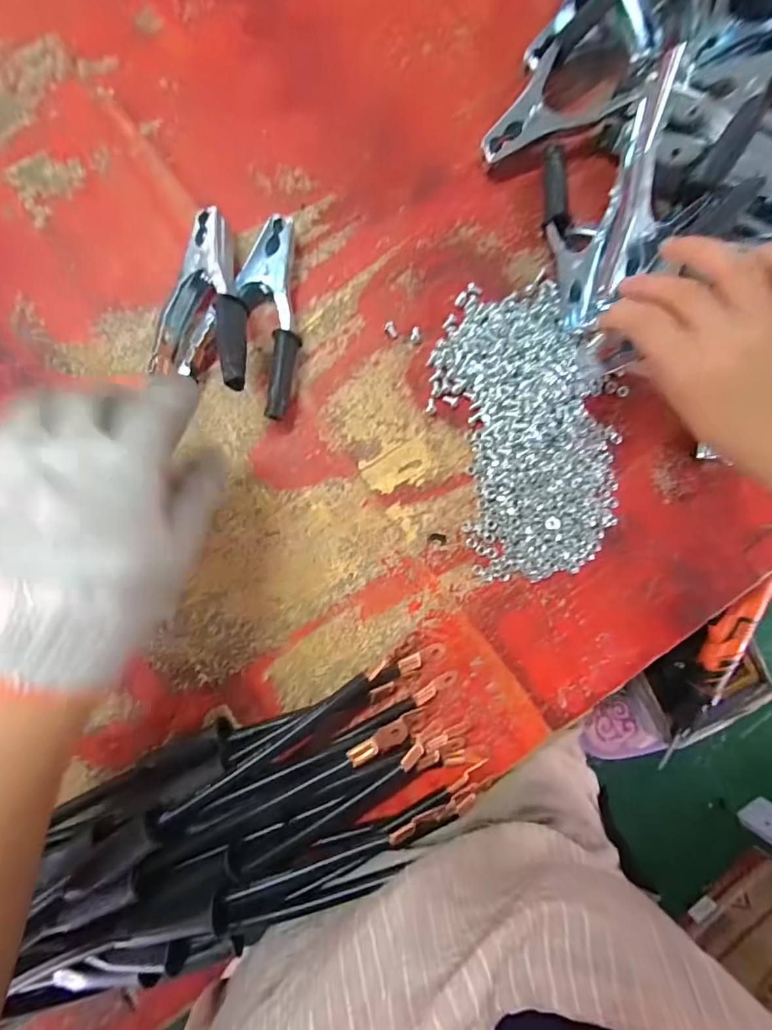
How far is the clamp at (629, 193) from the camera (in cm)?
32.4
